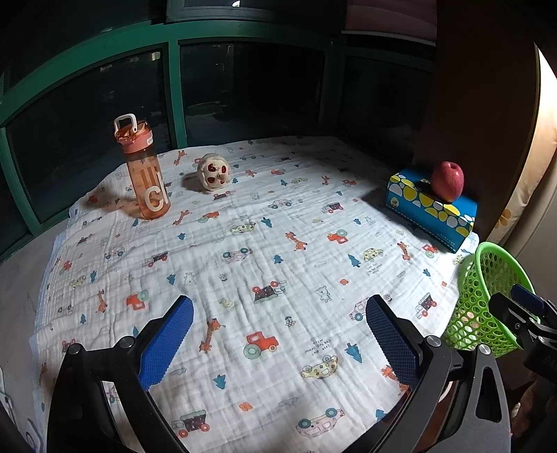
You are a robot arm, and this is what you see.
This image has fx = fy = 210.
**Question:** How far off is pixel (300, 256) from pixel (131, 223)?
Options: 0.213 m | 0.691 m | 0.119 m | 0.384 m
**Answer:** 0.384 m

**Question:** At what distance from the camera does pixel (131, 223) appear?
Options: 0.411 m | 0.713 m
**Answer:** 0.411 m

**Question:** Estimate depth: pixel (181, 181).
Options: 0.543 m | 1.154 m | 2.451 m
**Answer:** 0.543 m

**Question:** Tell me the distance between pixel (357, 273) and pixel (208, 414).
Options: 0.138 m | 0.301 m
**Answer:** 0.301 m

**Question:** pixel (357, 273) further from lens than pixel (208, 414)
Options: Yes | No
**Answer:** Yes

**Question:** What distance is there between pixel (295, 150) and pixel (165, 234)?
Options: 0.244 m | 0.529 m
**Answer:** 0.529 m

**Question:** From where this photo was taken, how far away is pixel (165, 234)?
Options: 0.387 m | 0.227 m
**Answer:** 0.387 m

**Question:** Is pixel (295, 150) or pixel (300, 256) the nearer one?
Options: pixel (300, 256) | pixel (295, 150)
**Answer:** pixel (300, 256)

